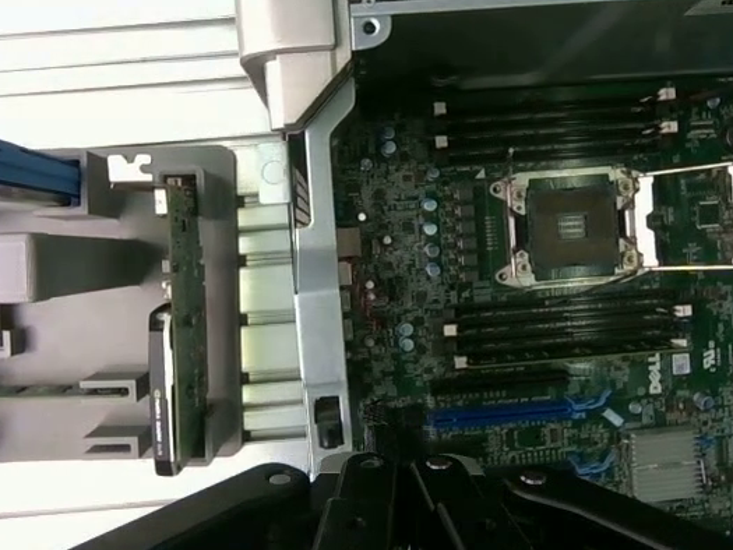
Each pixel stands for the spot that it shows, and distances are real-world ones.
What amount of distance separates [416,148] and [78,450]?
0.298 metres

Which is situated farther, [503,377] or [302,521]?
[503,377]

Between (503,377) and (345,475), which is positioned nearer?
(345,475)

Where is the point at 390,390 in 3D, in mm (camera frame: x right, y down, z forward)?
(15, 74, 356)

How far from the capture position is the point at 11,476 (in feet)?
1.223

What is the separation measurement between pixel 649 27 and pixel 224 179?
0.844 feet

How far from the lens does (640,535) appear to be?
8.5 centimetres

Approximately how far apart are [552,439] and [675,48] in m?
0.243

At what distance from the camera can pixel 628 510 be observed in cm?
9.2

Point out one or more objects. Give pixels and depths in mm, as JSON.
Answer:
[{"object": "card", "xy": [183, 323], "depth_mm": 299}]

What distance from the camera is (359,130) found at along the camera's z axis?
346 millimetres

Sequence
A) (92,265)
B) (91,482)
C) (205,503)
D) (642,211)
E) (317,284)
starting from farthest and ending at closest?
(91,482)
(642,211)
(92,265)
(317,284)
(205,503)

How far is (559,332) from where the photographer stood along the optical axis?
0.353 metres

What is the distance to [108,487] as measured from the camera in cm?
37.4

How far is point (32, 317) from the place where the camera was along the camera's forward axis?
1.177ft

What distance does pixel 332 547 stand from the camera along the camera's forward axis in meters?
0.079

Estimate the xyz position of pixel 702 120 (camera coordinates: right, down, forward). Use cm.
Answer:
(21.8, -10.0, 35.1)

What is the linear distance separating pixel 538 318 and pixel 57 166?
0.298 m
